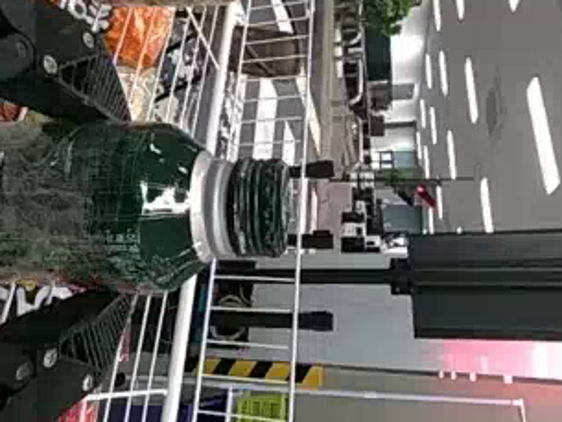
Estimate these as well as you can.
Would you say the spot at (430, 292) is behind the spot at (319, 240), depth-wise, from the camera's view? no
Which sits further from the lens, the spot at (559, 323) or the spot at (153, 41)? The spot at (559, 323), it's more distant.
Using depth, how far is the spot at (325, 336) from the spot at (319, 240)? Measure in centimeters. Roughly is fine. Roughly 61 cm in a straight line.
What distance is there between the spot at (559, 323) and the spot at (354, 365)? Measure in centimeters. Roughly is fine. The distance is about 91 cm.
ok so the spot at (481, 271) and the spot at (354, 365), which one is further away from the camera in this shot Looks like the spot at (354, 365).
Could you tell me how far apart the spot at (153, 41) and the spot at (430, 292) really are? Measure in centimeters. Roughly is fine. Looks like 108 cm.
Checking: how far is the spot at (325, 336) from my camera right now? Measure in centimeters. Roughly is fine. Close to 193 cm.
